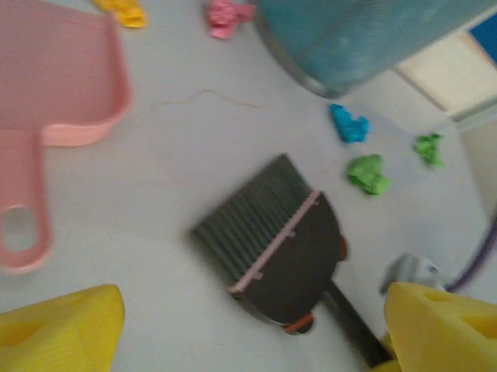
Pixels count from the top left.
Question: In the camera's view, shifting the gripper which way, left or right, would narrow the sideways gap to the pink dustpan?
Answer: left

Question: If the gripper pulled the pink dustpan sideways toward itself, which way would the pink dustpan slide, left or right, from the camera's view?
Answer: right

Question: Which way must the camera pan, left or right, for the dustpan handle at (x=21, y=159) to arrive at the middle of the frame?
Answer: left

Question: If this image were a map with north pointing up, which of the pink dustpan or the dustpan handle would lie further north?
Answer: the pink dustpan

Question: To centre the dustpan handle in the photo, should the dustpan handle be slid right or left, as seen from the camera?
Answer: right

